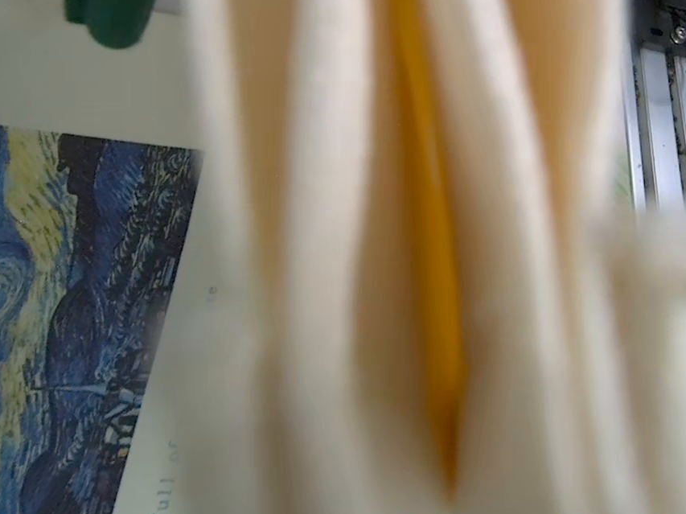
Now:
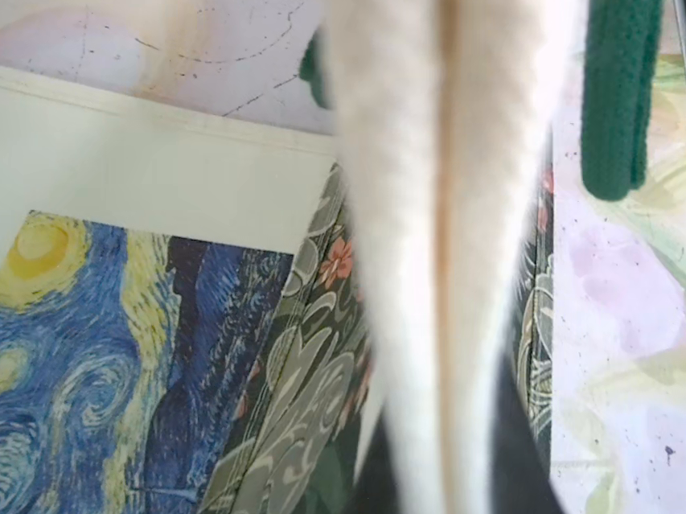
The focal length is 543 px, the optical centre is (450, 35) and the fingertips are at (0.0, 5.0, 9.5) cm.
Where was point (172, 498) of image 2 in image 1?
[79, 394]
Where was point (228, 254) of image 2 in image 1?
[130, 152]
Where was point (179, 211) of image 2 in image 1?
[70, 109]
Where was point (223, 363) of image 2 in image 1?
[129, 262]
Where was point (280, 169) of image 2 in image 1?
[186, 62]
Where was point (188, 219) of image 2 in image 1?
[79, 116]
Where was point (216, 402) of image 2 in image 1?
[124, 300]
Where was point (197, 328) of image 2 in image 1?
[98, 228]
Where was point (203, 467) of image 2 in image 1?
[113, 362]
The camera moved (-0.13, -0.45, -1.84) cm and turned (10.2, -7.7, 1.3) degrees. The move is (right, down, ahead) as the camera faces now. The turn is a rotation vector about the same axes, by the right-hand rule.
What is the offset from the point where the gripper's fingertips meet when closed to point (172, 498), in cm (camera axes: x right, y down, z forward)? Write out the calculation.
Match in image 1: (79, 394)
Lens distortion: small
Corrected for the turn = (79, 394) rotated by (-10.2, 7.7, -1.3) degrees = (144, 522)
Disparity in x = 144 - 172 = -28 px
Pixels from centre = 144 - 450 = -306 px
Depth = (focal length · move right - pixels from centre · move ahead) / disparity = (543 · (-0.13) - (-306) · (-1.84)) / (-28) = (-70.59 - 563.04) / (-28) = -633.63 / (-28) = 22.6 cm
Right of the camera ≈ -11.6 cm
Down from the camera ≈ 18.1 cm
Offset = (right, down, depth) - fingertips = (-11.6, 18.1, 22.6) - (0.0, 5.0, 9.5) = (-11.6, 13.1, 13.1) cm
Is that point where the fingertips would close? no
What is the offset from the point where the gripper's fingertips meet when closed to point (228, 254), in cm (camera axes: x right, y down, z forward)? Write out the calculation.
Match in image 1: (130, 152)
Lens distortion: small
Corrected for the turn = (130, 152) rotated by (-10.2, 7.7, -1.3) degrees = (211, 253)
Disparity in x = 211 - 228 = -17 px
Pixels from centre = 211 - 450 = -239 px
Depth = (focal length · move right - pixels from centre · move ahead) / disparity = (543 · (-0.13) - (-239) · (-1.84)) / (-17) = (-70.59 - 439.76) / (-17) = -510.35 / (-17) = 30.0 cm
Right of the camera ≈ -12.3 cm
Down from the camera ≈ 11.4 cm
Offset = (right, down, depth) - fingertips = (-12.3, 11.4, 30.0) - (0.0, 5.0, 9.5) = (-12.3, 6.4, 20.5) cm
Is that point where the fingertips would close? no
